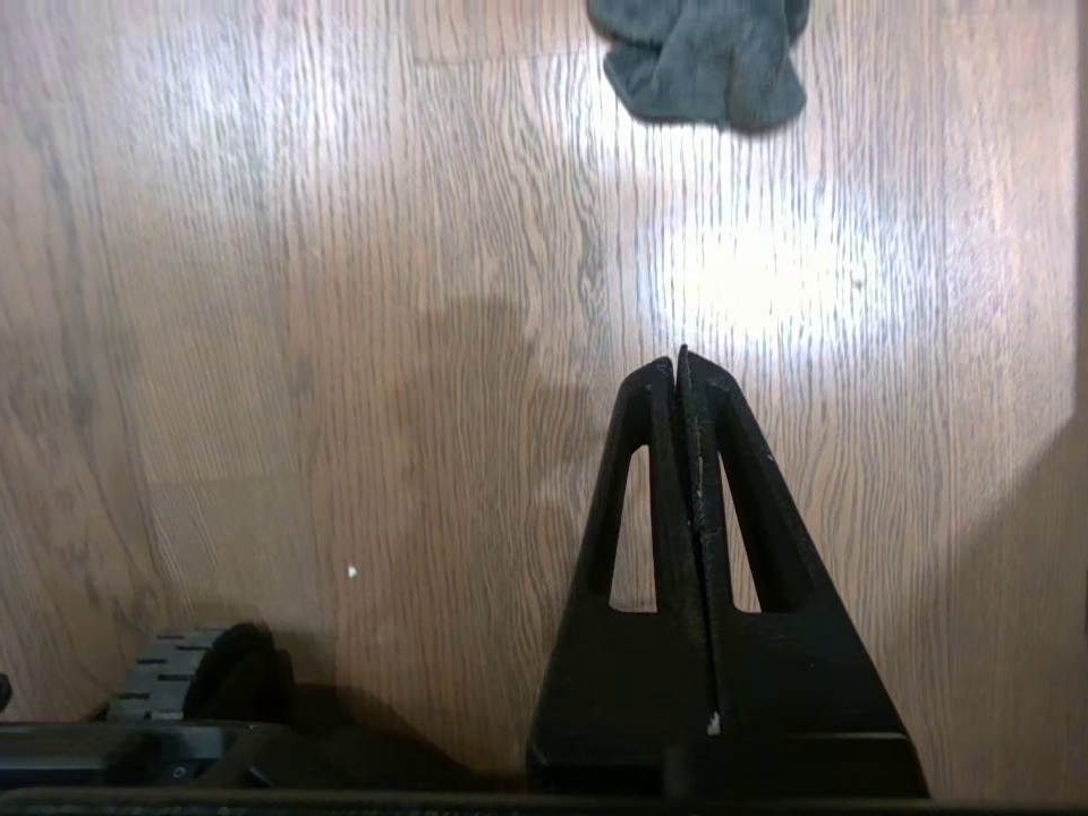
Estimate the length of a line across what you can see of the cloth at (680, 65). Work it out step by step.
Actual span: about 13.4 cm
Endpoints: (604, 65), (792, 65)
Span in the image = 792 - 604 = 188 px
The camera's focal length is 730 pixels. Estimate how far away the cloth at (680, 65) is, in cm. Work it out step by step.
Depth = focal length * actual span / span in the image = 730 * 13.4 / 188 = 52.0 cm
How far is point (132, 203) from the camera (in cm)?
54.7
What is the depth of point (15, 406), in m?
0.570
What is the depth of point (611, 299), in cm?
54.7
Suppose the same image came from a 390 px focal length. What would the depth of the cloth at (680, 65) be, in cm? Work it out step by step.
Depth = focal length * actual span / span in the image = 390 * 13.4 / 188 = 27.8 cm
